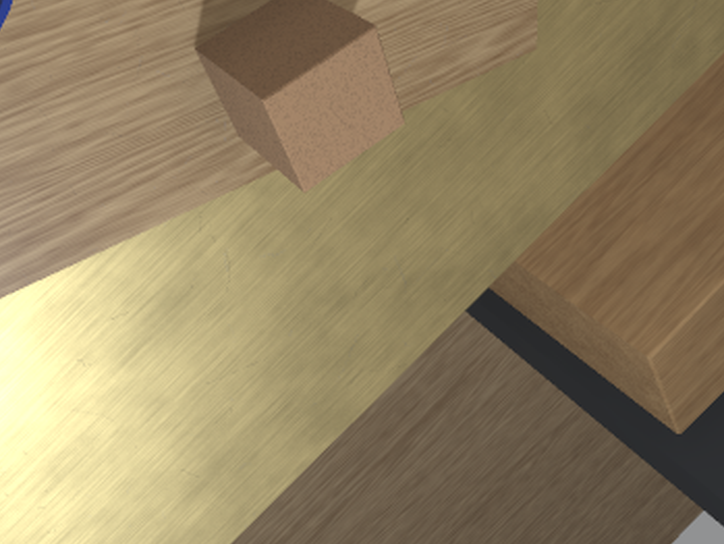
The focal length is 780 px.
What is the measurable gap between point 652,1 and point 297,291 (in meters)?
0.333

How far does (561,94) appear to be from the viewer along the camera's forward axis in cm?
57.6

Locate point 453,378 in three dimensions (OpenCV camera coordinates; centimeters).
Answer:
(25.5, 29.9, 218.5)

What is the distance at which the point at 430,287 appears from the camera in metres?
0.605

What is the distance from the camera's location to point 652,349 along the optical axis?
40.64 inches

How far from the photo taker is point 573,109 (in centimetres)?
59.2

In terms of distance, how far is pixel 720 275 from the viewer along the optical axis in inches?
41.12

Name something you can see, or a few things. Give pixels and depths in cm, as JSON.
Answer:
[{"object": "box", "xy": [303, 84], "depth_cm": 35.5}]

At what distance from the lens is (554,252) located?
1.179 metres

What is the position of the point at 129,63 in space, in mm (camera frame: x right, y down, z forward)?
(-113, -101, 383)

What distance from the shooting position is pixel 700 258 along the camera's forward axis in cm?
107.0

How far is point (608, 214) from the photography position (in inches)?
46.10

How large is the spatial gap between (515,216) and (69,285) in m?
0.344
